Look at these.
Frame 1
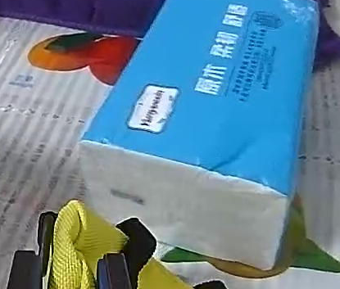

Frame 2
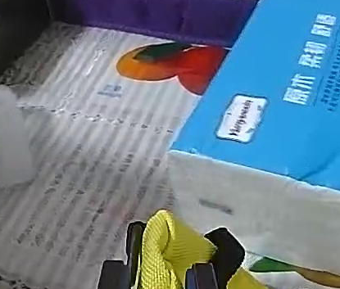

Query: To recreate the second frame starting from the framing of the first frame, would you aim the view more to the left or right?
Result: left
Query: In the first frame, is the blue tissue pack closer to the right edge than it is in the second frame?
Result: no
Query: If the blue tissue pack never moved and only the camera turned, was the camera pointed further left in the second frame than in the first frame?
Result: yes
